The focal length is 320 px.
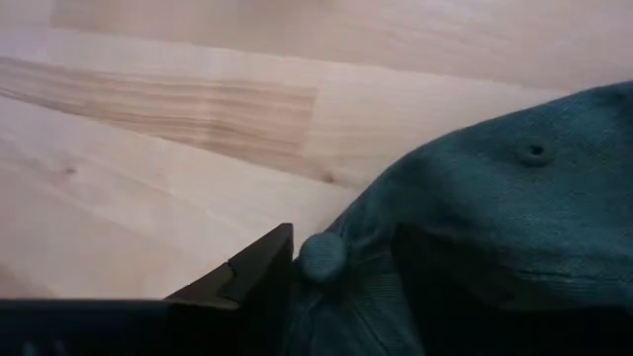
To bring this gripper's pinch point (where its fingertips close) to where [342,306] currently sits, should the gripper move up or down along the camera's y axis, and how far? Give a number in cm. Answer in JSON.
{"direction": "down", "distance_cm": 2.0}

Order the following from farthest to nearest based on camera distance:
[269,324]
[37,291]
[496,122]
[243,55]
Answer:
[37,291] → [243,55] → [496,122] → [269,324]

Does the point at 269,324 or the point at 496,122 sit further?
the point at 496,122

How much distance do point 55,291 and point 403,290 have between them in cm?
14.9

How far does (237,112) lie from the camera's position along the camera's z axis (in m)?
0.12

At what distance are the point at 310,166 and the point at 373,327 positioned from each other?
0.179ft

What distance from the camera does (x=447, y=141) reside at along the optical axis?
96 mm

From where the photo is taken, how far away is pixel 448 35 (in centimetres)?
10.0

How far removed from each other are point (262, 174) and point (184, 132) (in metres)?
0.04

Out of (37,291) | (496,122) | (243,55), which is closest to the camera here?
(496,122)

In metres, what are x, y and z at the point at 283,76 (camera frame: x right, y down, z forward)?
(-0.013, -0.038, 0.115)

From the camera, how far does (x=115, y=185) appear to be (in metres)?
0.13

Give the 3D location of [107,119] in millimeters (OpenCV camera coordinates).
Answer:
(-92, -27, 138)

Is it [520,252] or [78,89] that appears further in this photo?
[78,89]

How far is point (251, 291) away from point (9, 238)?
162mm

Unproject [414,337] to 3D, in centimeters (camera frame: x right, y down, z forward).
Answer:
(2.8, 4.5, 9.2)

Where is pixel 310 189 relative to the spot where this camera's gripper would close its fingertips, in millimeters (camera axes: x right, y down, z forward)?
(-13, -16, 0)

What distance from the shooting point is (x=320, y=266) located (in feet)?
0.32

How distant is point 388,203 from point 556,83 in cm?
5.9

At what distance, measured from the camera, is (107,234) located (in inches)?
5.26

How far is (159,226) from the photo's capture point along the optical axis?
126 millimetres

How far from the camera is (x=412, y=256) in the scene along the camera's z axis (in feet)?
0.29

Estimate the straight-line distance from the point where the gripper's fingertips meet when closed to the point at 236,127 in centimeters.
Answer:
5.7

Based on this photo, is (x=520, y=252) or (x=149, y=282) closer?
(x=520, y=252)

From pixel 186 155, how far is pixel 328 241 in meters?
0.07

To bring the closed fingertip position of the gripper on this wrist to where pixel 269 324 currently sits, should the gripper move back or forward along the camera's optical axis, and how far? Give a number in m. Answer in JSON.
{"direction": "back", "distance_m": 0.038}

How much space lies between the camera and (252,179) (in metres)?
0.12
